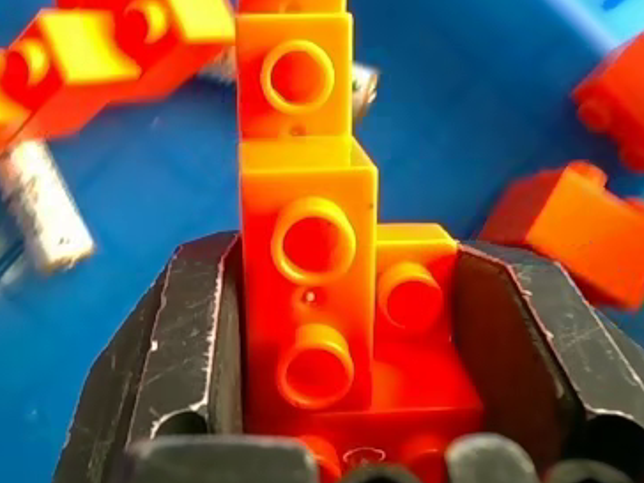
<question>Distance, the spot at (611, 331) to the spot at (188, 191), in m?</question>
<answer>0.12 m</answer>
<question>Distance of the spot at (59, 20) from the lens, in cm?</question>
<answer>13 cm</answer>
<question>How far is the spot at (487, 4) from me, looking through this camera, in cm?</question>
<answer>18 cm</answer>
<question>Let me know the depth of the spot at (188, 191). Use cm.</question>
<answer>17 cm</answer>
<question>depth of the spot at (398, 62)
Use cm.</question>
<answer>18 cm</answer>
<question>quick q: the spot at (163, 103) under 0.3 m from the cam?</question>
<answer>yes</answer>
